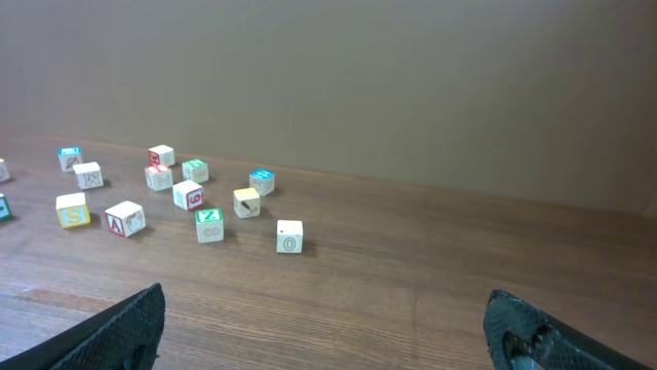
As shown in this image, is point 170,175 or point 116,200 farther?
point 170,175

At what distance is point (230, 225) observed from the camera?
44.7 cm

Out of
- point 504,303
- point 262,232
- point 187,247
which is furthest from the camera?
point 262,232

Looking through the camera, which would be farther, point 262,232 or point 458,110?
point 458,110

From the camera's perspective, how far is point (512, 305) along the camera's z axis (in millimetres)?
82

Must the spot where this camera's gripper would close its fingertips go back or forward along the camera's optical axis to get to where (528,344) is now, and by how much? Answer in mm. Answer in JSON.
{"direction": "back", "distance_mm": 19}

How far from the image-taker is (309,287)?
359 mm

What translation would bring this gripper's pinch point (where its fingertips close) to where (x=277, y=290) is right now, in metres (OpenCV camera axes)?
(-0.050, 0.077, 0.255)

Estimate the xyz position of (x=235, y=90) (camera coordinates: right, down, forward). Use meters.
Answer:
(-0.161, -0.166, 0.596)

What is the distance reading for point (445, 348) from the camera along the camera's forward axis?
0.995 ft

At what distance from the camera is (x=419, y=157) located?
0.609m

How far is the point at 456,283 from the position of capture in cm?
38.6

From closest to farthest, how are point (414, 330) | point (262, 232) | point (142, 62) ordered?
point (414, 330)
point (262, 232)
point (142, 62)

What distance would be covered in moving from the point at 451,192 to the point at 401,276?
0.276 meters

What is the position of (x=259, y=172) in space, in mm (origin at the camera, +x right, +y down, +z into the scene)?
(-105, -18, 529)

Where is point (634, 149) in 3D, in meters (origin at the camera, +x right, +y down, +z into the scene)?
(0.520, -0.058, 0.554)

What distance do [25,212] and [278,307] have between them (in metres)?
0.370

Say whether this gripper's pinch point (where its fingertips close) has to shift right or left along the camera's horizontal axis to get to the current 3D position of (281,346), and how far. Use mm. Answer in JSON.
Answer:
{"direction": "left", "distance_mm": 38}

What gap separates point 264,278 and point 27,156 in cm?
52.3

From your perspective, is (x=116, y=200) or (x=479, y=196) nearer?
(x=116, y=200)

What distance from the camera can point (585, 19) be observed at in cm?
48.6

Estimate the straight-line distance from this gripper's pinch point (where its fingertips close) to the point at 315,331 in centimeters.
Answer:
23.6

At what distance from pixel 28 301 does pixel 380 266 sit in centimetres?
35.6

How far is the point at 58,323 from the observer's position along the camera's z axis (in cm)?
29.0

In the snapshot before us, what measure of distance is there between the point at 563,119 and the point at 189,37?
64.4 cm

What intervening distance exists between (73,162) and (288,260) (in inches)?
16.42

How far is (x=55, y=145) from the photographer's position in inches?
24.91
